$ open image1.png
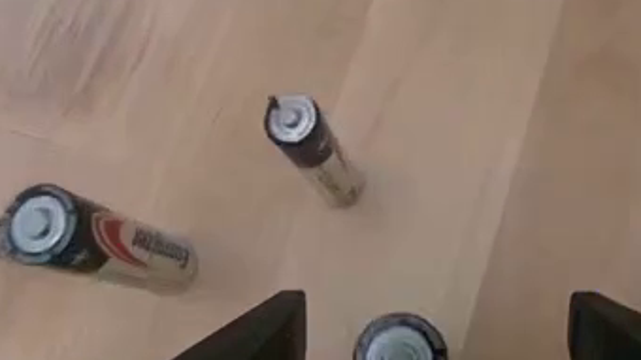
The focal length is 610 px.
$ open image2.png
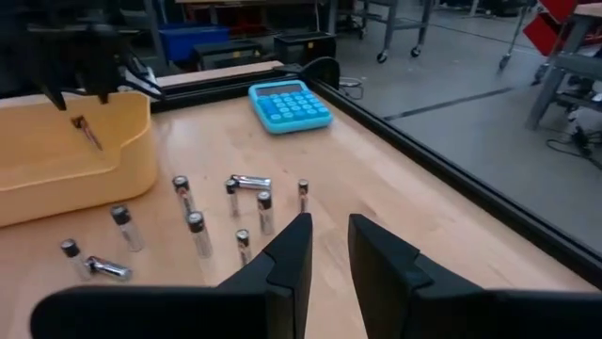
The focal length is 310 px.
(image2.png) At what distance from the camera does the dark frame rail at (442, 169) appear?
Approximately 0.370 m
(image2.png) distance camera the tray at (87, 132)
Approximately 0.396 m
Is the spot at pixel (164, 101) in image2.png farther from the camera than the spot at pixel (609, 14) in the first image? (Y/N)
Y
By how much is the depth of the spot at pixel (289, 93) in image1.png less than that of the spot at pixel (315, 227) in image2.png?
0.144 m
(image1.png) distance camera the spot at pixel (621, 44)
Approximately 0.146 m
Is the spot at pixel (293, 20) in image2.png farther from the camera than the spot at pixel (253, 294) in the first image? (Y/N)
Y
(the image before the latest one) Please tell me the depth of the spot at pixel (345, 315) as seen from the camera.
Approximately 0.145 m
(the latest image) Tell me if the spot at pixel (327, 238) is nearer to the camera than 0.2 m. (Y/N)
N
